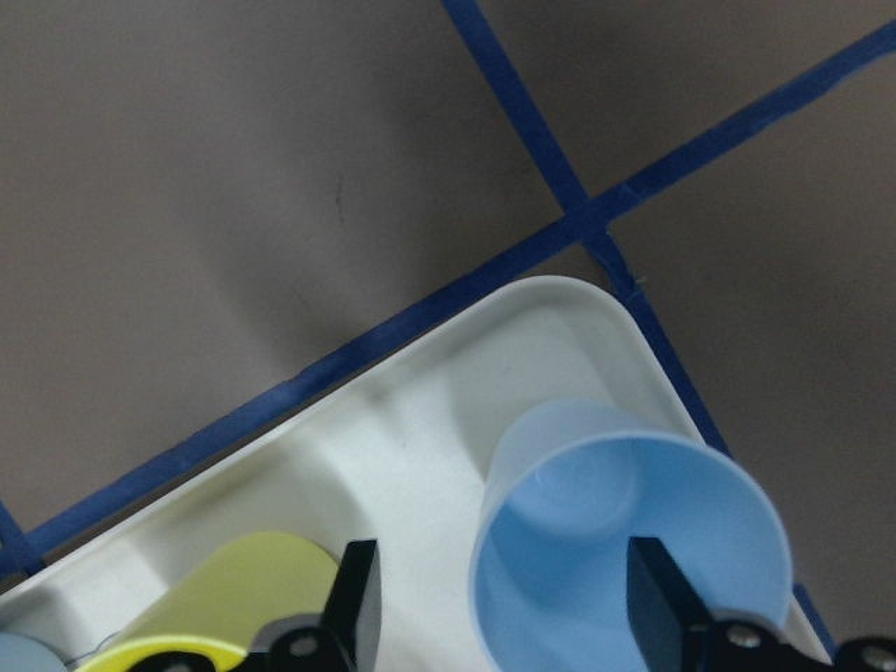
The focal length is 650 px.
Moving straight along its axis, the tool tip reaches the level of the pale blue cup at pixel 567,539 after 6.2 cm.
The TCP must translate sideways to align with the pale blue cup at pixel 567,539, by 2.7 cm to the right.
